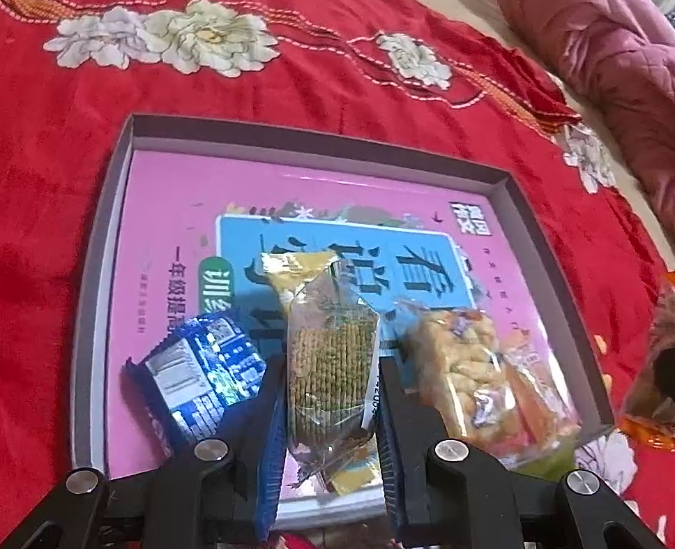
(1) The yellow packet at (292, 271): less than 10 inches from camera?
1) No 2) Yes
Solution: 2)
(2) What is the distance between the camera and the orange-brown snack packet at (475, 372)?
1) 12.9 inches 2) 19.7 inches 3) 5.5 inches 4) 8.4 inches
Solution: 4)
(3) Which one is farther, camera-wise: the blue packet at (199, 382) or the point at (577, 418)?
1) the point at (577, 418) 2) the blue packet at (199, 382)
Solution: 1)
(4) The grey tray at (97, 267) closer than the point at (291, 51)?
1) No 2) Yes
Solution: 2)
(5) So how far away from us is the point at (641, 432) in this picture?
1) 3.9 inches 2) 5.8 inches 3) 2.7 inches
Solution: 2)
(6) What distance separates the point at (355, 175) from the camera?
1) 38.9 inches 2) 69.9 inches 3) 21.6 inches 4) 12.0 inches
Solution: 4)
